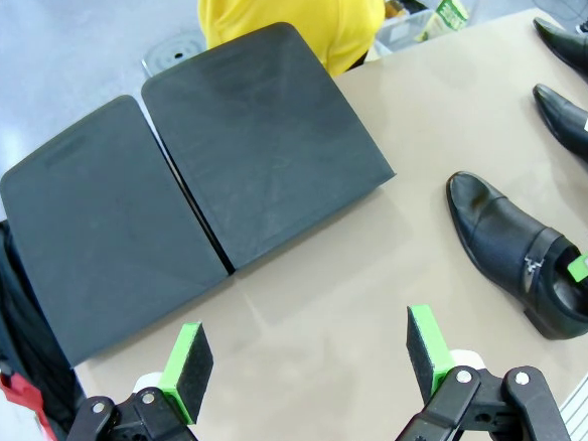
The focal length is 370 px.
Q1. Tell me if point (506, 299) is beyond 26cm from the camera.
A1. Yes

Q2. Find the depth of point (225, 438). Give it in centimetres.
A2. About 36.2cm.

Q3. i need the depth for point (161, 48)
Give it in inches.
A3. The camera is 68.7in from point (161, 48).

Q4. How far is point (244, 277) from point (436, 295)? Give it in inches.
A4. Looks like 9.3in.

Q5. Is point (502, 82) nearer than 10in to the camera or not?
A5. No

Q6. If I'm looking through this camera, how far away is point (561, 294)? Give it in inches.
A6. The depth is 13.4in.

